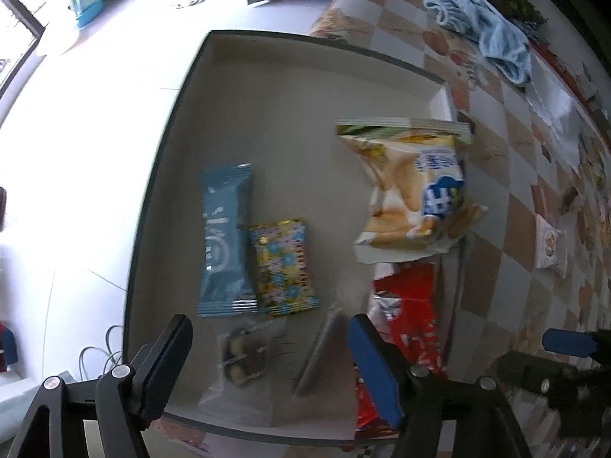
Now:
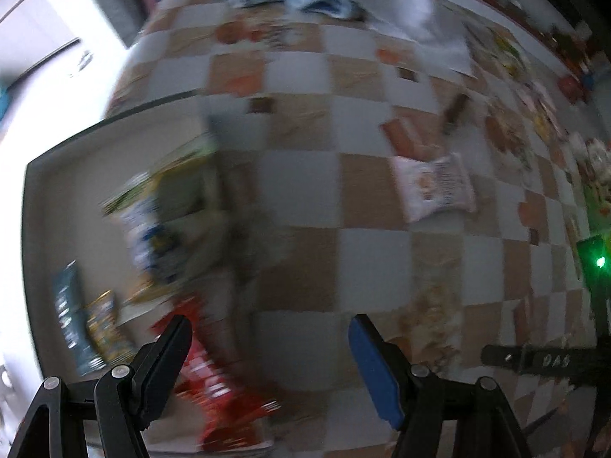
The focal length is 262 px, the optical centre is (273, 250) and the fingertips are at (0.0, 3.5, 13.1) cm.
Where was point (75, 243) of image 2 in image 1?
[257, 146]
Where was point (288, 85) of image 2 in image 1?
[482, 117]
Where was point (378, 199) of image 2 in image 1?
[524, 241]
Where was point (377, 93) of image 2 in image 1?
[532, 160]
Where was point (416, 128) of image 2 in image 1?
[546, 199]
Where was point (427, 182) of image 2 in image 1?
[551, 243]
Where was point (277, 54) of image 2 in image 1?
[474, 86]
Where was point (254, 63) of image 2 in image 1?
[458, 83]
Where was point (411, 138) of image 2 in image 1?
[543, 205]
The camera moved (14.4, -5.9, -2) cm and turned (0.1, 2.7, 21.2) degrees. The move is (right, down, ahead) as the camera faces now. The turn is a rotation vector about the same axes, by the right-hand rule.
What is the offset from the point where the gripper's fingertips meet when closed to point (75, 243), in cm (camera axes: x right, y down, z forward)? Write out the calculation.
Same point in image 1: (257, 146)
Lens distortion: too large to triangulate
Estimated depth ≈ 20.4 cm
Right of the camera ≈ -19.5 cm
Down from the camera ≈ -0.7 cm
Offset = (right, down, depth) − fingertips = (-19.5, -0.7, 20.4) − (0.0, 3.5, 13.1) = (-19.5, -4.2, 7.3) cm
Between the fingers? no
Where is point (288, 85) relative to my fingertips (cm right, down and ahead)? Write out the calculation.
Same point in image 1: (482, 117)
Lens distortion: too large to triangulate
Estimated depth ≈ 22.5 cm
Right of the camera ≈ 1.4 cm
Down from the camera ≈ -16.6 cm
Offset = (right, down, depth) − fingertips = (1.4, -16.6, 22.5) − (0.0, 3.5, 13.1) = (1.4, -20.1, 9.4) cm
Between the fingers? no
